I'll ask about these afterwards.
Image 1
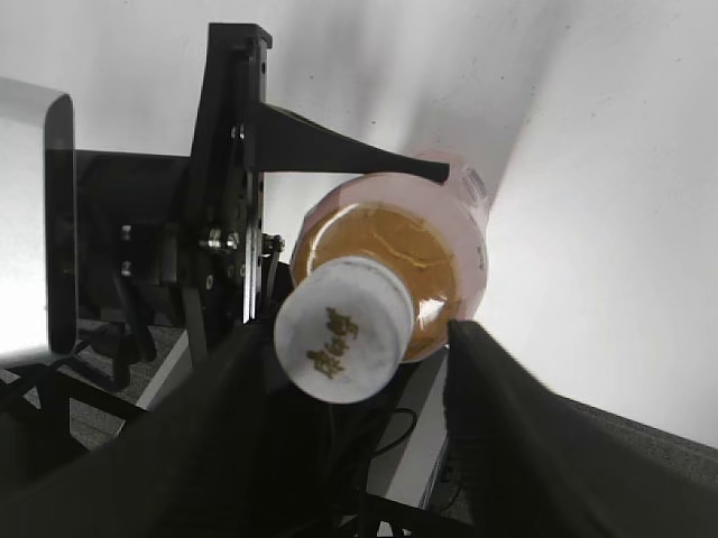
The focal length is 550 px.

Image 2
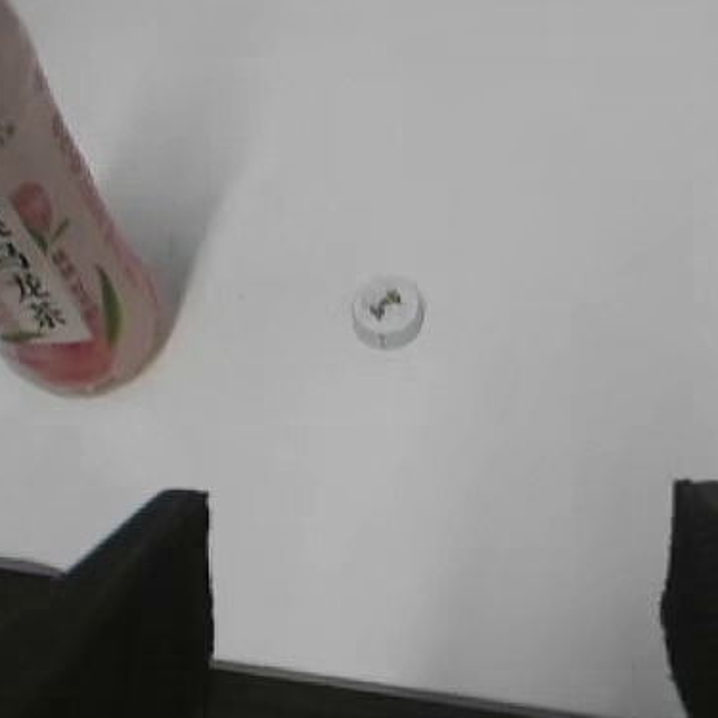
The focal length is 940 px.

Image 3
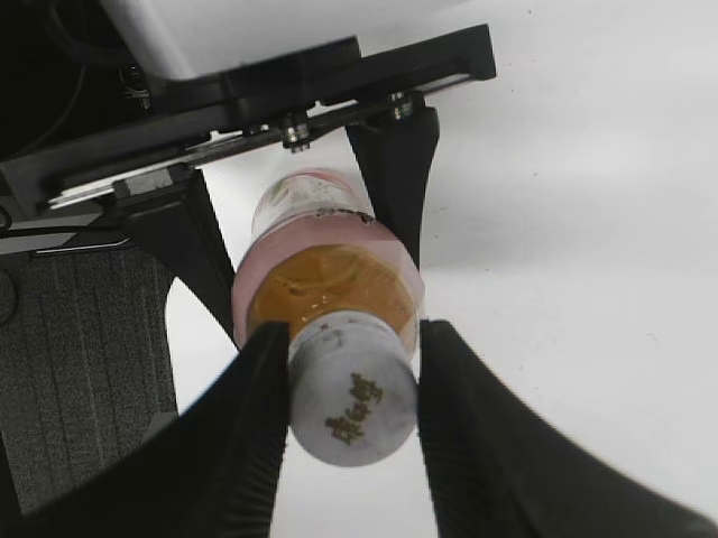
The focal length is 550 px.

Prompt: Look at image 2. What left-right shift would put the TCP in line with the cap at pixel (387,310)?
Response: Left by 0.019 m.

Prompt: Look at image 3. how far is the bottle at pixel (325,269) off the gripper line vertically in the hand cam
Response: Up by 0.004 m.

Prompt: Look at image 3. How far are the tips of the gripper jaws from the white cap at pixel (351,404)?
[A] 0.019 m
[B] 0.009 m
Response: [B]

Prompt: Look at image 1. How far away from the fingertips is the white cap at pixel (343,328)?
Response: 0.009 m.

